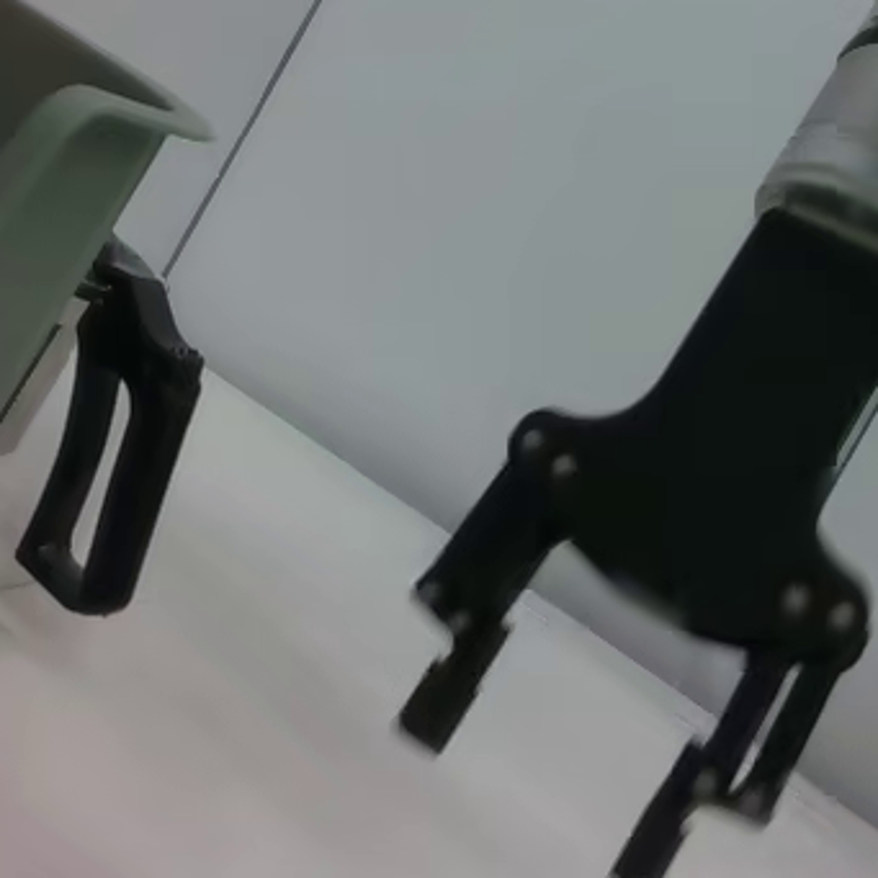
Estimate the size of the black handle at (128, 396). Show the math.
Actual span ≈ 10.9 cm
Opposite edges: (72, 609), (159, 280)
Span in pixels = √((159 − 72)² + (609 − 280)²) = 340 px
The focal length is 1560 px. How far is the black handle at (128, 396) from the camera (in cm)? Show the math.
Depth = focal length × actual span ÷ span in pixels = 1560 × 10.9 ÷ 340 = 50.0 cm
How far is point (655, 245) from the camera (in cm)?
88.6
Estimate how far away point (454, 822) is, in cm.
56.0
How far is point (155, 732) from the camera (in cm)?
50.4
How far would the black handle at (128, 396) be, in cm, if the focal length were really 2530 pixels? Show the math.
Depth = focal length × actual span ÷ span in pixels = 2530 × 10.9 ÷ 340 = 81.1 cm
